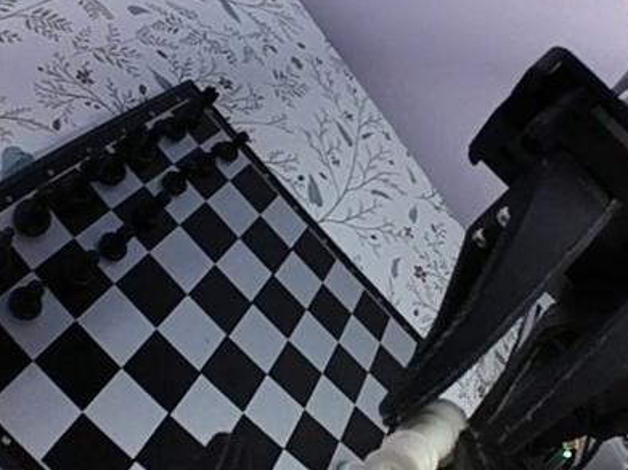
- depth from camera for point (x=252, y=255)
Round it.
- It's roughly 35 centimeters from the lens.
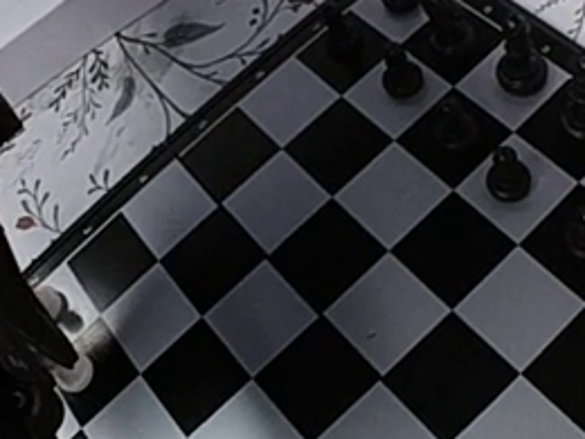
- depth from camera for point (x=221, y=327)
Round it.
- It's roughly 27 centimeters from the lens.
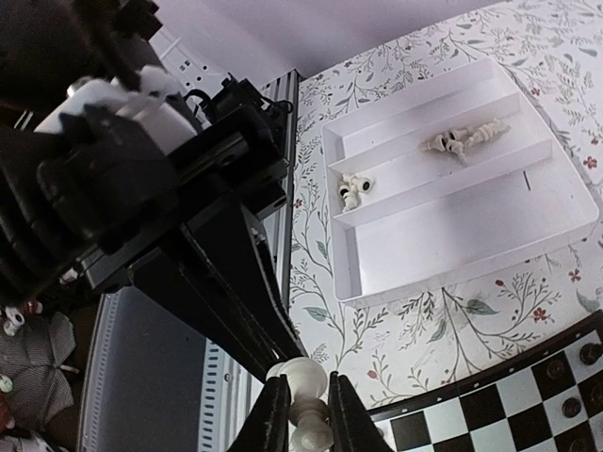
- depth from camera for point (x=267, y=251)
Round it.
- It's roughly 12 centimeters from the lens.
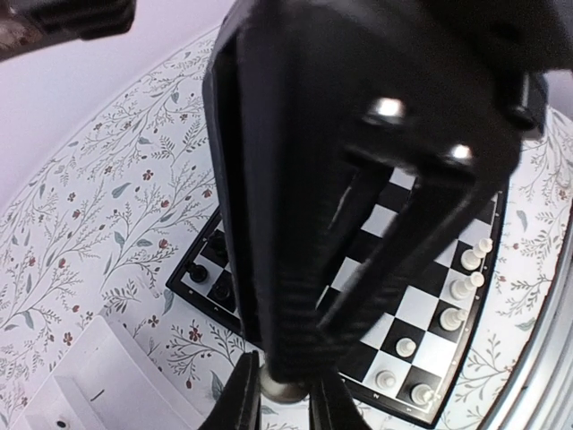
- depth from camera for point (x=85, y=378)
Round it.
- It's roughly 25 centimeters from the lens.
